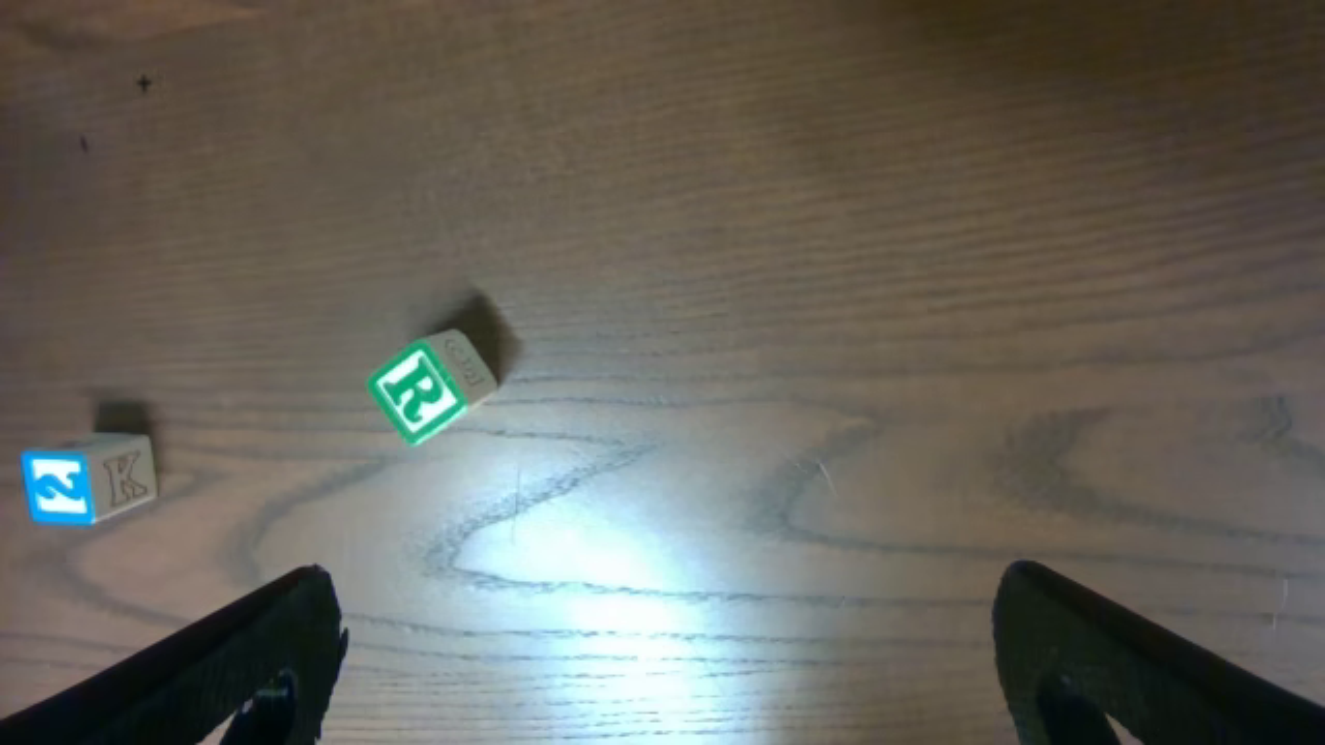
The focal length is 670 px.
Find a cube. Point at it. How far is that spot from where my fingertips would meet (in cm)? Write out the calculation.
Where the fingertips would meet: at (654, 616), depth ≈ 9.5 cm
Cube: at (90, 479), depth ≈ 26.4 cm
Forward = object depth - fingertip depth = 26.4 - 9.5 = 16.9 cm
Right of the fingertips ≈ -22.5 cm
Down from the fingertips ≈ 0.9 cm
Straight-line distance = √(forward² + right² + down²) = √(16.9² + (-22.5)² + 0.9²) = 28.2 cm
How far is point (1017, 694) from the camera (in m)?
0.089
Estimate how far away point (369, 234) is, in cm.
26.2
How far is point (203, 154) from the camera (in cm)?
26.6
